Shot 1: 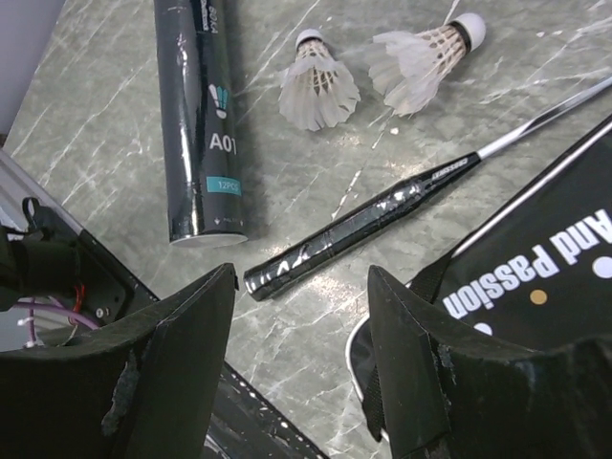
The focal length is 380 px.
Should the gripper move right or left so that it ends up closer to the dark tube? Left.
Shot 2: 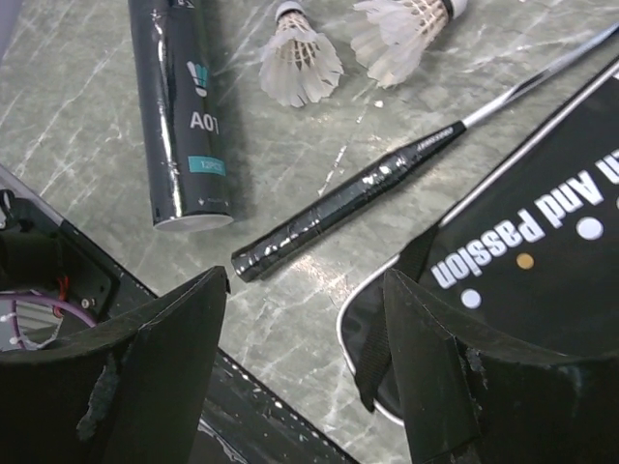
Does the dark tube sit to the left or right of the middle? Left.
